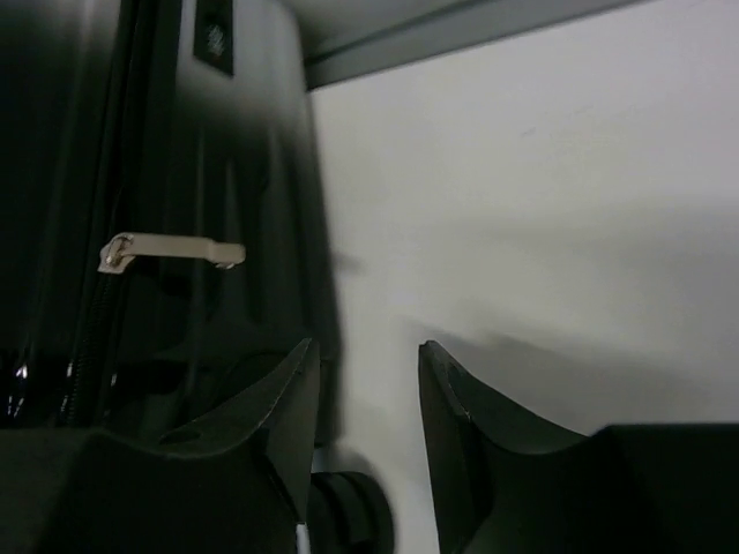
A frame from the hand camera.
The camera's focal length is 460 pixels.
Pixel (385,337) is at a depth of 9 in.
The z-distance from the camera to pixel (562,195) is 7 in.
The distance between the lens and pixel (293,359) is 5 in.
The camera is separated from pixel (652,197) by 6 in.
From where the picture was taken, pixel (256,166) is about 10 in away.
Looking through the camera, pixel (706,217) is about 5 in away.
